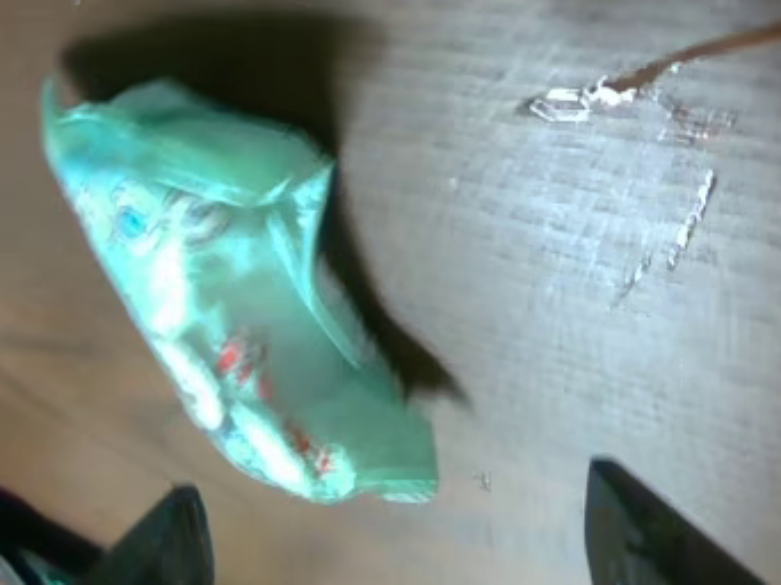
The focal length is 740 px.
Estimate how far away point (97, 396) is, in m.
0.29
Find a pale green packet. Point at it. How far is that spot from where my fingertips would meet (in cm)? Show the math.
Where the fingertips would meet: pixel (373, 530), depth ≈ 9.5 cm
Pale green packet: pixel (195, 188), depth ≈ 13.6 cm
Ahead = object depth − fingertip depth = 13.6 − 9.5 = 4.1 cm
Right of the fingertips ≈ -3.3 cm
Down from the fingertips ≈ -4.7 cm
Distance = √(ahead² + right² + down²) = √(4.1² + (-3.3)² + (-4.7)²) = 7.1 cm
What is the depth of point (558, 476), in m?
0.19
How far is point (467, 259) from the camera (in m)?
0.15
